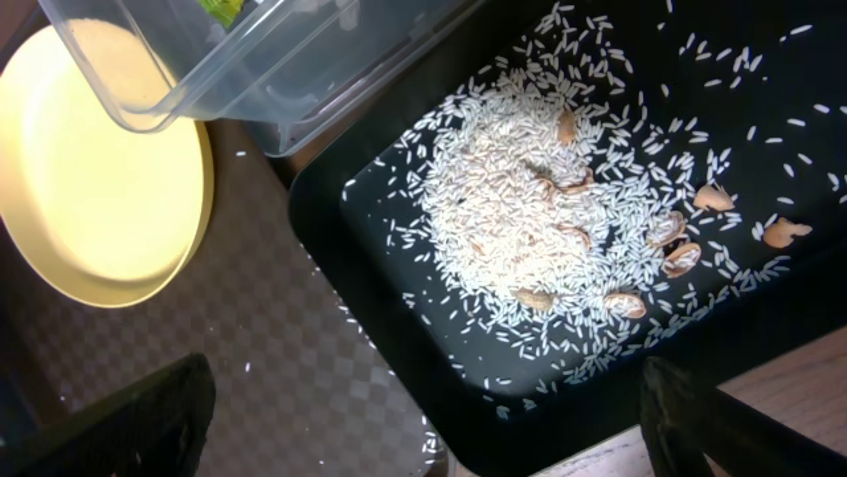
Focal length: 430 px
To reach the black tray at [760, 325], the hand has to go right.
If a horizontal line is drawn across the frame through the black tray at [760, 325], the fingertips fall below it.
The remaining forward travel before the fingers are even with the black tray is 8.3 cm.
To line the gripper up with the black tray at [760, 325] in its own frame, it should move 14.9 cm to the right and 4.2 cm down.
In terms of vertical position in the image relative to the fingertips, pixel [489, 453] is further down.
